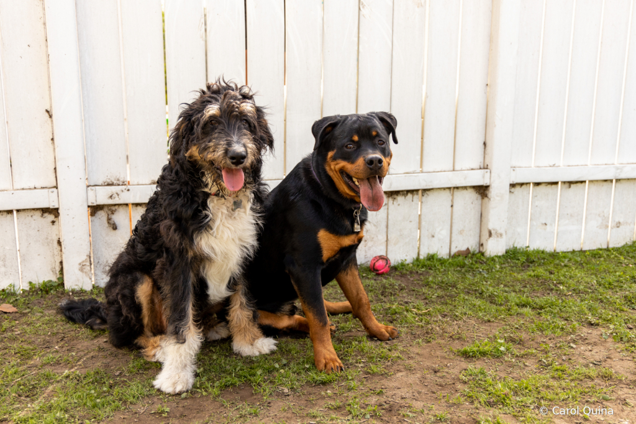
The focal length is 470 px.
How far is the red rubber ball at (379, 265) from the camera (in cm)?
471.5
